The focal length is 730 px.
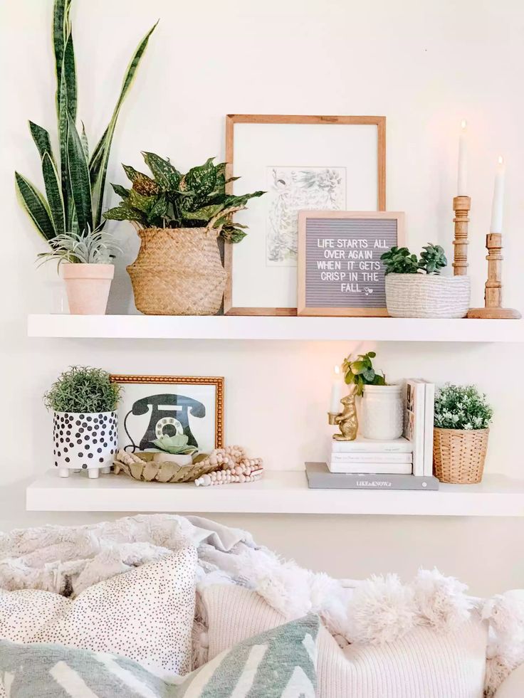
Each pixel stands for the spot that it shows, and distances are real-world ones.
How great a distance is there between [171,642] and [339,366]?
108 centimetres

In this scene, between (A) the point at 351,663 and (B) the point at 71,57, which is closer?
(A) the point at 351,663

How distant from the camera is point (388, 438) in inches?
72.9

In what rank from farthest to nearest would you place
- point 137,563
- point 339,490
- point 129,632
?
point 339,490 > point 137,563 > point 129,632

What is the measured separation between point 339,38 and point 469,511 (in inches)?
49.6

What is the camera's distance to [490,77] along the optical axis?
193cm

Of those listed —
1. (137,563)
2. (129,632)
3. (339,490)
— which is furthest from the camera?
(339,490)

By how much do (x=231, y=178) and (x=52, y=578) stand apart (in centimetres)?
105

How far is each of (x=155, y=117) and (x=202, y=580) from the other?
1.27 meters

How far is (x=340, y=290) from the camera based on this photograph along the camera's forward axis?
1866 mm

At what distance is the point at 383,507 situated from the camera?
177cm

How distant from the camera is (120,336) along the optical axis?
1757mm

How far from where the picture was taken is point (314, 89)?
1932 millimetres

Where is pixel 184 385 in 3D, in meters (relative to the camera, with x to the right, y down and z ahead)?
(-0.21, 0.10, 1.96)

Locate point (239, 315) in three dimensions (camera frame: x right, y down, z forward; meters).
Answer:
(-0.06, -0.09, 1.91)

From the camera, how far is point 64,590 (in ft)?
3.83

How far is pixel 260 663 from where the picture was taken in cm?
90

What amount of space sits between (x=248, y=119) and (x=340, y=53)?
0.30 m

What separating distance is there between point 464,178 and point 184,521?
1.09 metres

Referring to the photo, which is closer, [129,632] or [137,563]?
[129,632]

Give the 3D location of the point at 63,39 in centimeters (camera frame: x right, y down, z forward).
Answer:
(-51, -79, 185)

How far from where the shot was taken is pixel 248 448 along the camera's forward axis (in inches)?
78.0
